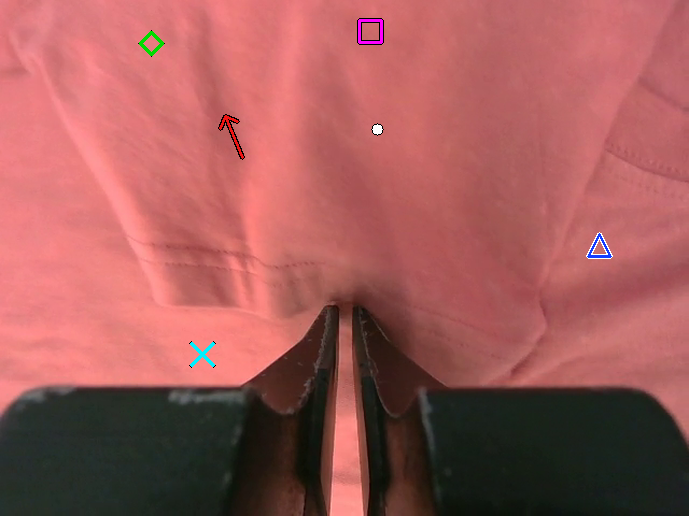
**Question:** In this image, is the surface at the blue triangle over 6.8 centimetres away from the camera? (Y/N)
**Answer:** Y

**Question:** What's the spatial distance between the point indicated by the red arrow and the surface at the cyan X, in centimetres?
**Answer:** 9.5 centimetres

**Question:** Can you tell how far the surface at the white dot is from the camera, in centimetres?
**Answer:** 13.1 centimetres

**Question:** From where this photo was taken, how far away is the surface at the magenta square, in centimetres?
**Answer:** 12.6 centimetres

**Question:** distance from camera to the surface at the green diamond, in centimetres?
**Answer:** 14.1 centimetres

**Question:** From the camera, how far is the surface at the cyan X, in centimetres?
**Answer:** 17.4 centimetres

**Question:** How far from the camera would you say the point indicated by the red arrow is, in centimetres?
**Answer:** 14.3 centimetres

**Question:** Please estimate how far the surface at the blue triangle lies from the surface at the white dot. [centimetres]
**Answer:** 7.6 centimetres

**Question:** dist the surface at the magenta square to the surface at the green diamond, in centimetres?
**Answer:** 7.5 centimetres

